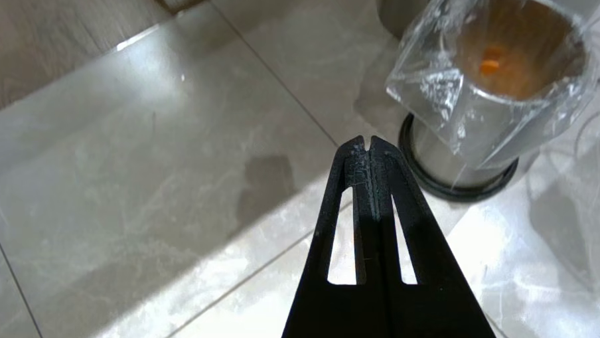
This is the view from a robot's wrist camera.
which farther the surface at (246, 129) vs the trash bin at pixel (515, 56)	the surface at (246, 129)
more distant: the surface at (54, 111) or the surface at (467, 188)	the surface at (54, 111)
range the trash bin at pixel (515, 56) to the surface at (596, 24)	45 cm
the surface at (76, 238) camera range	84 cm
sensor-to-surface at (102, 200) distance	87 cm
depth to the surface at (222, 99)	97 cm
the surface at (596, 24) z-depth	98 cm
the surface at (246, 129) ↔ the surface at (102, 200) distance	31 cm
